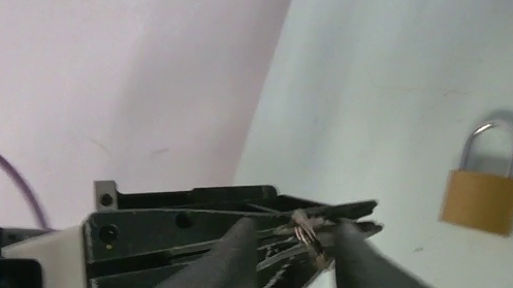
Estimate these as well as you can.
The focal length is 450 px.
- Would you need to subtract from the silver shackle's x-coordinate to reach the centre's x?
= yes
- In the camera's view, which way, left or right, should the brass padlock be pushed to move it toward the gripper?
= left
- Reading the photo row by row from the top, which of the brass padlock or the silver shackle would you reach first?
= the silver shackle
- Tearing strips off a print of this image starting at its top, which of the silver shackle or the brass padlock is torn away first?
= the silver shackle
